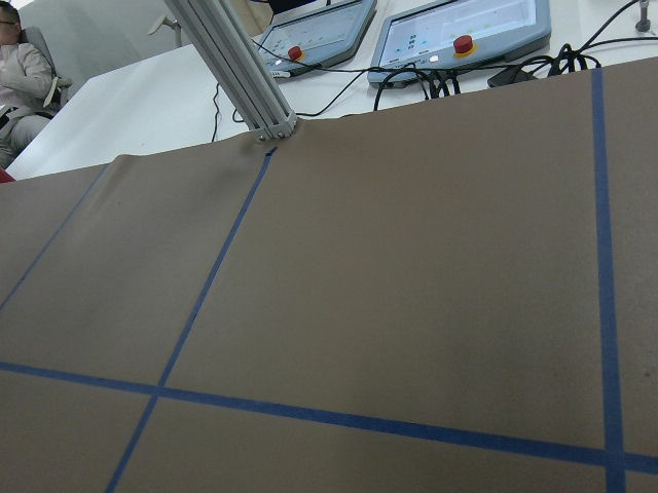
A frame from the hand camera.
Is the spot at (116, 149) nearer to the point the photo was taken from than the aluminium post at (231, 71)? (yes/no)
no
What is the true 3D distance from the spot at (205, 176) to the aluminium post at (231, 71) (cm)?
17.1 cm
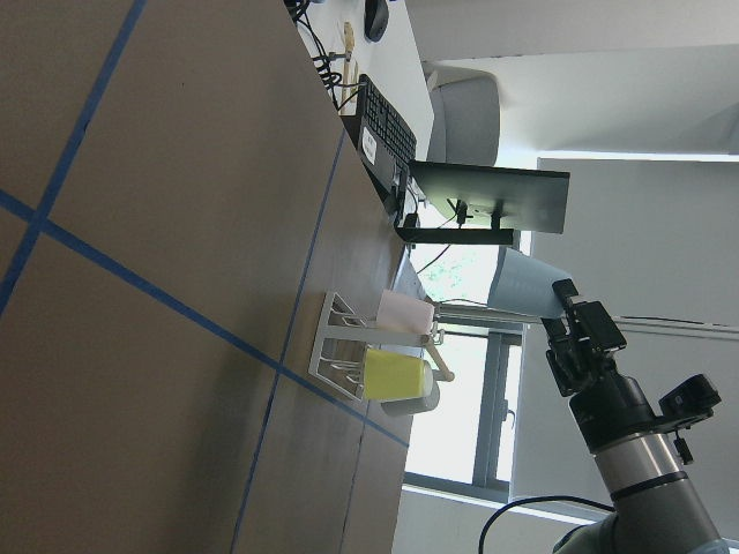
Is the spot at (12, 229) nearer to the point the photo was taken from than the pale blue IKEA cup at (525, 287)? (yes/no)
yes
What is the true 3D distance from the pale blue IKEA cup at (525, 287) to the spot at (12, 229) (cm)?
50.3 cm
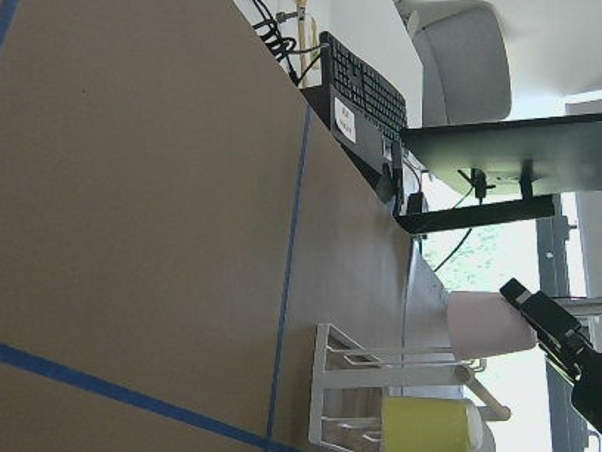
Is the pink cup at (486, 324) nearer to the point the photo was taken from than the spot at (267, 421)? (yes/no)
no
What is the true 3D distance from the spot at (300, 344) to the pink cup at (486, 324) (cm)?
21.4 cm
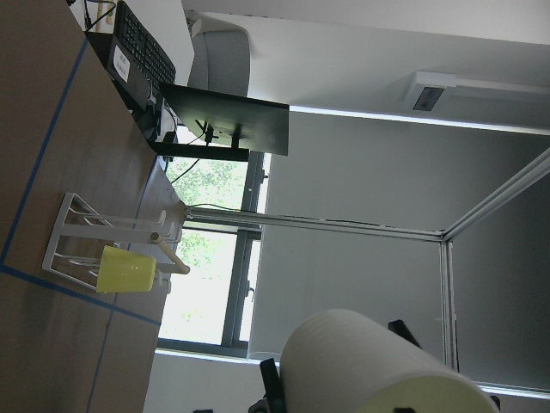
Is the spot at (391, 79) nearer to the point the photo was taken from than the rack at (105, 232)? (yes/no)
no
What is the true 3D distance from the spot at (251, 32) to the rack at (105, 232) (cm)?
197.0 cm
